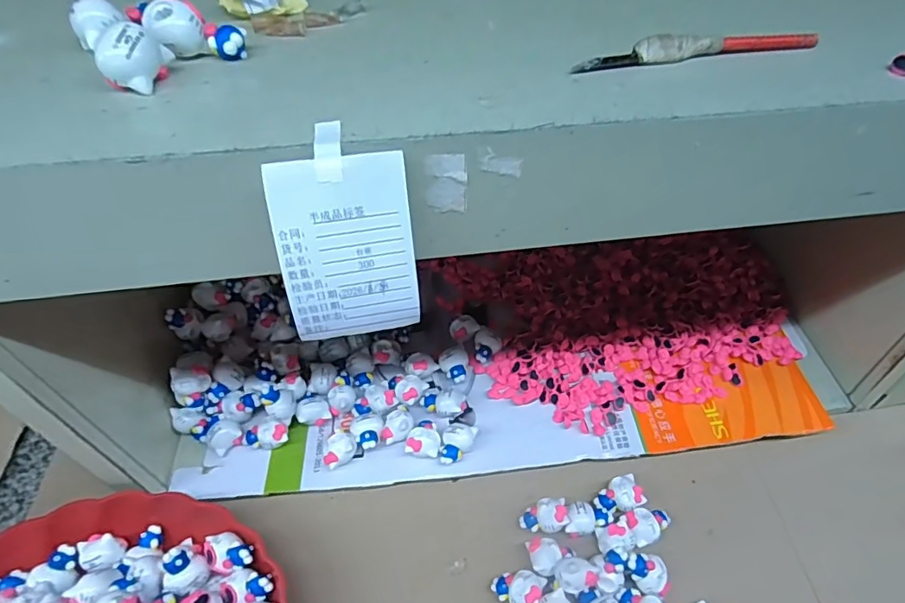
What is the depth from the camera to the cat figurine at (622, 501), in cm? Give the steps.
Edges: (595, 512), (642, 488)
Real span parallel to the image plane ≈ 3.9 cm
Span in the image = √((642 − 595)² + (512 − 488)²) = 53 px
Focal length ≈ 520 px
Distance = focal length × real span / span in the image = 520 × 3.9 / 53 = 38.3 cm
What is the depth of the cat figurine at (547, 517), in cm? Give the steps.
Edges: (518, 520), (569, 521)
Real span parallel to the image plane ≈ 3.7 cm
Span in the image = √((569 − 518)² + (521 − 520)²) = 51 px
Distance = focal length × real span / span in the image = 520 × 3.7 / 51 = 37.7 cm
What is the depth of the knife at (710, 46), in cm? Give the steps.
Edges: (575, 65), (818, 39)
Real span parallel to the image plane ≈ 11.2 cm
Span in the image = √((818 − 575)² + (65 − 39)²) = 244 px
Distance = focal length × real span / span in the image = 520 × 11.2 / 244 = 23.9 cm
